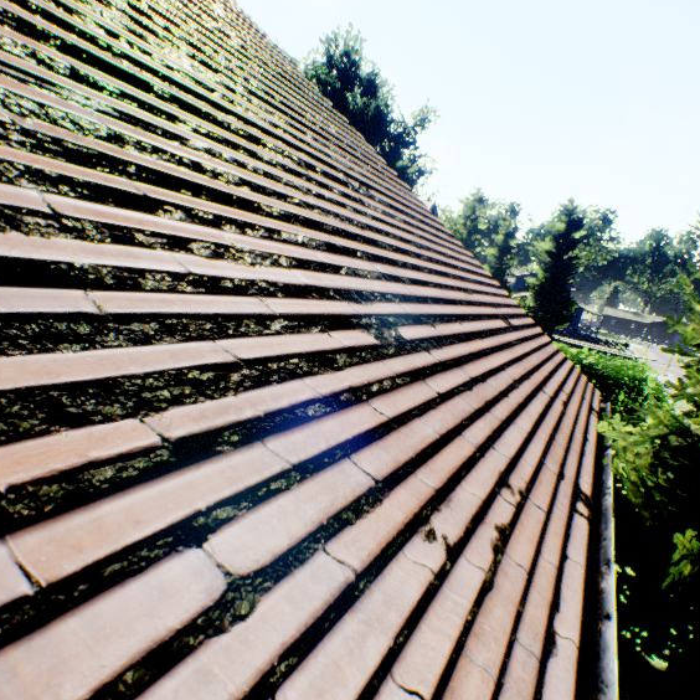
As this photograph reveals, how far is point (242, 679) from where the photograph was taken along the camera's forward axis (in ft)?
2.77

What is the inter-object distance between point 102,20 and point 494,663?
11.7ft

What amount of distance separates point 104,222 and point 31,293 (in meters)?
0.43

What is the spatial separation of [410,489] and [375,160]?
4853 mm

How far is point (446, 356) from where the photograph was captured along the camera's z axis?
114 inches

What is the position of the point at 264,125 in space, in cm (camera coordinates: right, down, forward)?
(-64, -169, 309)

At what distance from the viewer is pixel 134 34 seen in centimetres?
243

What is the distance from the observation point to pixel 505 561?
5.99ft

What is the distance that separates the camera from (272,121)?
329 cm

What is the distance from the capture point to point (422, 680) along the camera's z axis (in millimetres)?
1140

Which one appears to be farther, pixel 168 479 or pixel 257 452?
pixel 257 452

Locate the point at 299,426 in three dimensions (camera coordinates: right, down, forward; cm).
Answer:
(-18, 28, 143)

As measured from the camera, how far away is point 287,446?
1.33 meters

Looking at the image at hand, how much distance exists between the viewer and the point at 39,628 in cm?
69

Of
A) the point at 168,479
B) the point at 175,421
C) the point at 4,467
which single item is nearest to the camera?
the point at 4,467

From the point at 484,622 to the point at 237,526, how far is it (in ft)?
3.57

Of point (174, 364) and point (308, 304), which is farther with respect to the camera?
point (308, 304)

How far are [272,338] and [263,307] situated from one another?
167 mm

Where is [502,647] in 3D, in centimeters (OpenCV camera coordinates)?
(58, 113, 146)

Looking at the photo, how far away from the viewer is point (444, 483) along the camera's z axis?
1864mm

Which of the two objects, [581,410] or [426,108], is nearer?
[581,410]

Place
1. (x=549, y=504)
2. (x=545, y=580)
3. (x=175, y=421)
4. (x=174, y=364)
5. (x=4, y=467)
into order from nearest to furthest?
(x=4, y=467), (x=175, y=421), (x=174, y=364), (x=545, y=580), (x=549, y=504)

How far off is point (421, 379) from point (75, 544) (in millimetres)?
1862
